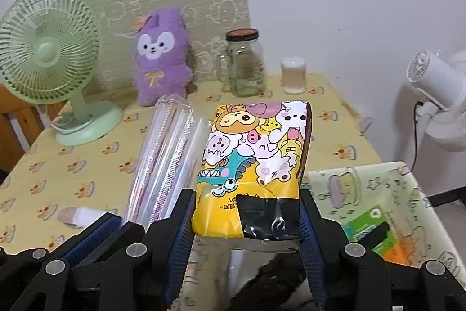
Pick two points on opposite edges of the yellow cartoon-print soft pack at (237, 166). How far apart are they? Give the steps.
Physical size ≈ 4.4 cm
Edges: (201, 162), (301, 173)
Size in pixels = √((301 - 201)² + (173 - 162)²) = 101 px
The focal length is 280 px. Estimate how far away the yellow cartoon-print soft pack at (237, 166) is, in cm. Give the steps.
Distance from the camera = focal length × physical size / size in pixels = 280 × 4.4 / 101 = 12.2 cm
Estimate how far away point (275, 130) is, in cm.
12.8
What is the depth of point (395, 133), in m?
0.827
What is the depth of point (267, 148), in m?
0.122
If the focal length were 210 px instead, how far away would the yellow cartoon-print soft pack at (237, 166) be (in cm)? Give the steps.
Distance from the camera = focal length × physical size / size in pixels = 210 × 4.4 / 101 = 9.1 cm
